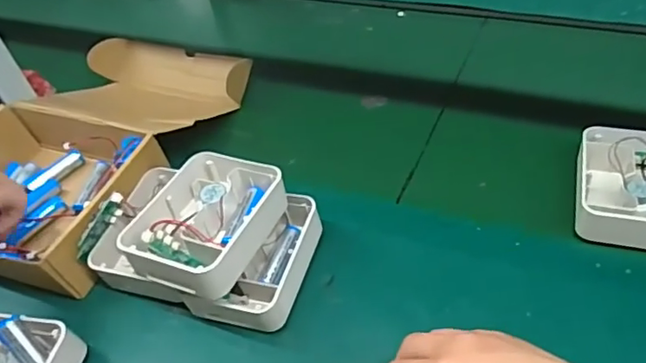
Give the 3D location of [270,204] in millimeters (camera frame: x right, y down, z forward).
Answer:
(-46, 21, 499)

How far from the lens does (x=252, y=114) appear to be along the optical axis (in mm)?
729

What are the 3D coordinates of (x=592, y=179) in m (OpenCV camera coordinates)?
(0.268, -0.002, 0.527)

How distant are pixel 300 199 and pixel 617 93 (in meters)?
0.412

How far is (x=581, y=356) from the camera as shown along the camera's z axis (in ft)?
1.404

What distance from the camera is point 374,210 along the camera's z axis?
0.568 meters

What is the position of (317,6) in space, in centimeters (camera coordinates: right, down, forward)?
(-0.8, -28.4, 90.9)

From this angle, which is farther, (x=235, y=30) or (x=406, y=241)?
(x=235, y=30)

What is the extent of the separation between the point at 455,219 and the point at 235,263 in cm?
22.1

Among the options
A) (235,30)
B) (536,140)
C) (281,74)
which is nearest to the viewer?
(536,140)

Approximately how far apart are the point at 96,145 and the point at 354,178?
1.024 ft

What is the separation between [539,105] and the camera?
65.9 cm

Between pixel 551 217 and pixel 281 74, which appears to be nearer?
pixel 551 217

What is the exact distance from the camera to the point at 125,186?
0.564 meters

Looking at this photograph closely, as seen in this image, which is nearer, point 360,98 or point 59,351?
point 59,351

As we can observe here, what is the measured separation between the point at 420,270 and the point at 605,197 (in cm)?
19.5

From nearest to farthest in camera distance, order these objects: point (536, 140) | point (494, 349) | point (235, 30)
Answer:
1. point (494, 349)
2. point (536, 140)
3. point (235, 30)

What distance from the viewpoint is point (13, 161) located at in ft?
2.262

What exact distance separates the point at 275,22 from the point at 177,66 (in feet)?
0.875

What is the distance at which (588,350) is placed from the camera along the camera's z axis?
42.8 centimetres

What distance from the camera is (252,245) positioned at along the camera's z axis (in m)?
0.485

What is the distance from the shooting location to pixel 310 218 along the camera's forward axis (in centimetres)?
51.8

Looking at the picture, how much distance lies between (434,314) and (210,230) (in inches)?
8.30
